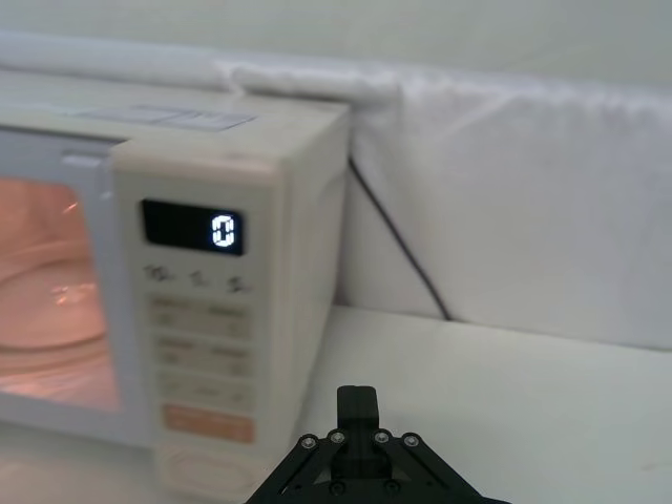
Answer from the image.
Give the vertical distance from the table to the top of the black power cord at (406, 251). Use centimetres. It reaches 13.9 centimeters.
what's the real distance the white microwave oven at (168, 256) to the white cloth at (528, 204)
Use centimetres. Looks like 39.1 centimeters.
